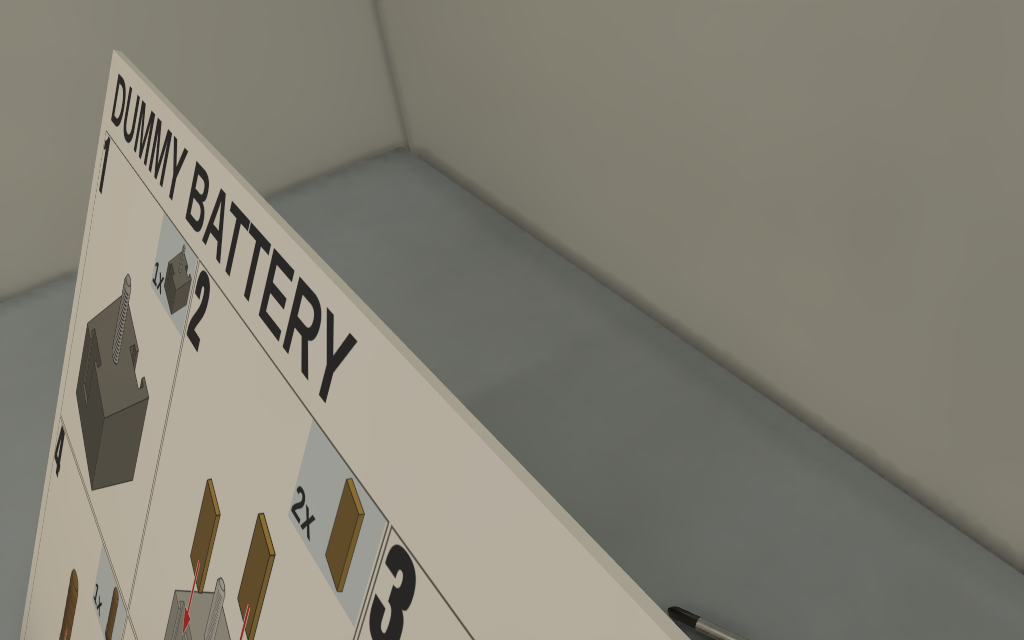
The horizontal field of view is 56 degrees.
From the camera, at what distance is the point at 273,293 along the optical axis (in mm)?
241

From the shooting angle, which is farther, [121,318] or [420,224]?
[420,224]

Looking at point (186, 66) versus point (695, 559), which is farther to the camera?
point (186, 66)

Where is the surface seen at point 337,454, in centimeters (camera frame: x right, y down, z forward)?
(-3.8, 2.9, 20.9)

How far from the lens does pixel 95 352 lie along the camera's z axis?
38.4 cm

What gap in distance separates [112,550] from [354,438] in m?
0.194

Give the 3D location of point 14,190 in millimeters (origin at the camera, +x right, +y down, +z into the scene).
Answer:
(-392, -102, 761)

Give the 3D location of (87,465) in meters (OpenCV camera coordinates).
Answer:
(-0.169, 0.058, 0.386)

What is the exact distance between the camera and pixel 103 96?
765mm

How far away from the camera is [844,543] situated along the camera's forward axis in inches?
18.20

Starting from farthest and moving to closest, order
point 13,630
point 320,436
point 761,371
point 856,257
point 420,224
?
1. point 420,224
2. point 761,371
3. point 13,630
4. point 856,257
5. point 320,436

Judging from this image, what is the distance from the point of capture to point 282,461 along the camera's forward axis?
0.761 ft

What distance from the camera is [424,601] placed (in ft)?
0.582

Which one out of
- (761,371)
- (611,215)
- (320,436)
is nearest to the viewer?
(320,436)

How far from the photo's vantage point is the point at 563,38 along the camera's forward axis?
0.604 metres

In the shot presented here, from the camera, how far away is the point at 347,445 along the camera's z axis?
205 mm

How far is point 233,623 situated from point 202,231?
0.113 meters

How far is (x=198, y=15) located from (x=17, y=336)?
0.946 ft

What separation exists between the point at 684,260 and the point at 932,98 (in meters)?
0.222

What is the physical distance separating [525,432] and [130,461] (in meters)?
0.265

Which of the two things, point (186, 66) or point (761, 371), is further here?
point (186, 66)

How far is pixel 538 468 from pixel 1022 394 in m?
0.243

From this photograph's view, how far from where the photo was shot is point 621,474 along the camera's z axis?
1.711 feet
